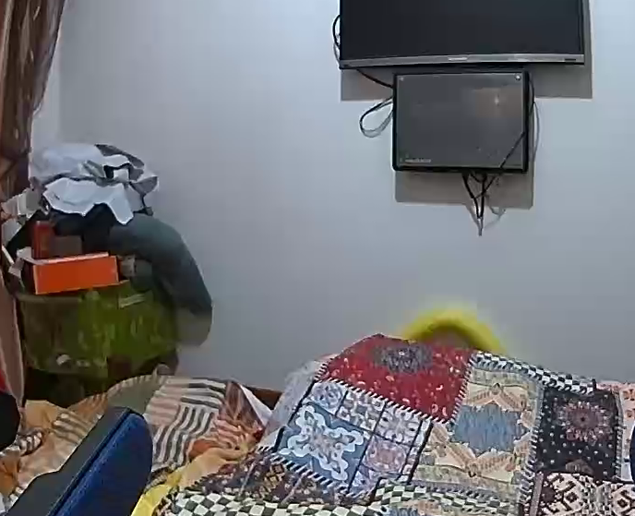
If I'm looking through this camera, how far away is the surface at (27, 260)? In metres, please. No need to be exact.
1.76 m
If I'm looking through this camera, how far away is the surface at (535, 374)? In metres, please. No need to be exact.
0.99 m
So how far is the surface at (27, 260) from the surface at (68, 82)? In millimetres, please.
902 mm
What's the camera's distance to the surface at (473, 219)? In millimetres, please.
1643 mm
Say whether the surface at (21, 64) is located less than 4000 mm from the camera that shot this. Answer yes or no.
Yes
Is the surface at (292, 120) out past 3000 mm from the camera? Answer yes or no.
No
